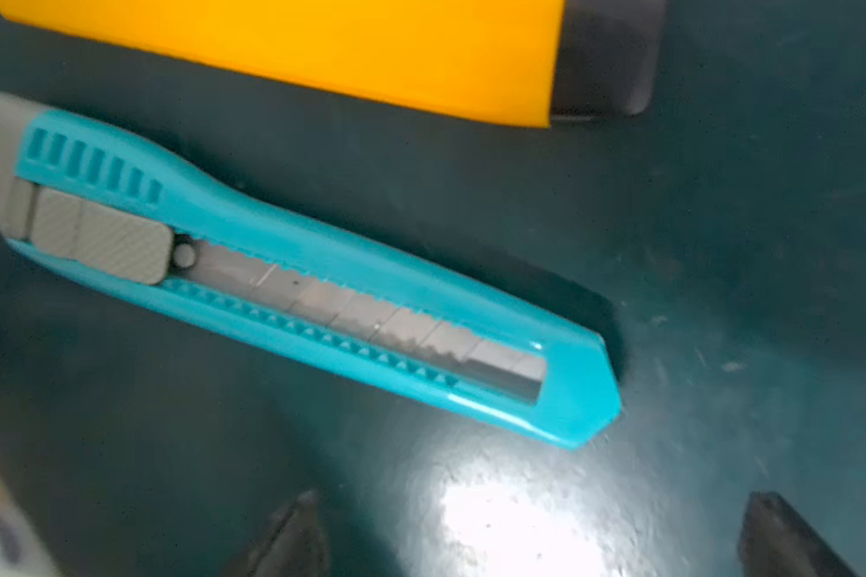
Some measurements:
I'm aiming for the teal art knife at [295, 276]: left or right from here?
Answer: left
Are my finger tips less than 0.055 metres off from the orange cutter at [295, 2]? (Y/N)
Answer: N
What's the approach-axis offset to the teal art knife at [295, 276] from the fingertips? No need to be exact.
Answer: about 0.05 metres
